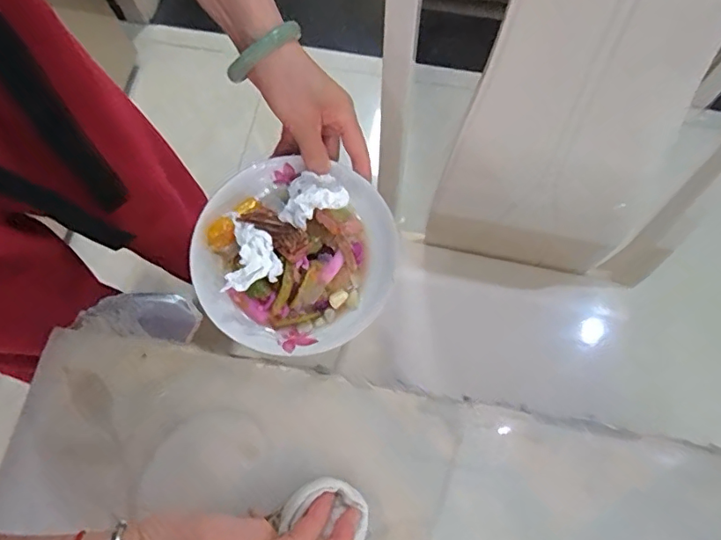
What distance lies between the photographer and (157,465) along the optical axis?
38.2 cm

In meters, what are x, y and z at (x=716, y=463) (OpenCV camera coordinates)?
(0.257, 0.140, 0.370)

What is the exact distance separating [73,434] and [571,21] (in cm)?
49.8

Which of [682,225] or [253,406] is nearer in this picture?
[253,406]

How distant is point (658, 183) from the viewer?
20.16 inches

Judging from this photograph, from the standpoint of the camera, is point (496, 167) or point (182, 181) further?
point (182, 181)

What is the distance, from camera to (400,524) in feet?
1.183

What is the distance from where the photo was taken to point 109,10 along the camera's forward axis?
1.211 metres

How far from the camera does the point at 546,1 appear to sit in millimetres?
411

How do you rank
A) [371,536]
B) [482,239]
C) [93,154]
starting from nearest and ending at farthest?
[371,536]
[93,154]
[482,239]

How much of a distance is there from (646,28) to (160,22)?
54.31 inches

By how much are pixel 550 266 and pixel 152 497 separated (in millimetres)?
582

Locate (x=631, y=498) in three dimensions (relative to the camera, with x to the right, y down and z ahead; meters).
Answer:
(0.190, 0.160, 0.361)

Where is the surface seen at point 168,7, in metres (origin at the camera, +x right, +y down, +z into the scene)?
(-0.523, -0.718, 1.453)

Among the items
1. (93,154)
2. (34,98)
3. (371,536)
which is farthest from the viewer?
(93,154)

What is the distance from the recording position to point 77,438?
391 mm

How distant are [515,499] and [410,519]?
0.075 m

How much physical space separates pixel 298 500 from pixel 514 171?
0.380 metres

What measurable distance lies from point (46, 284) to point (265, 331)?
0.370 meters

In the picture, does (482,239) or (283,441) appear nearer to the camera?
(283,441)

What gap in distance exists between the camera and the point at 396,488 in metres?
0.366

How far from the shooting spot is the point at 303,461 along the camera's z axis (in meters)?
0.378

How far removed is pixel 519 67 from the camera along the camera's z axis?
46.0cm
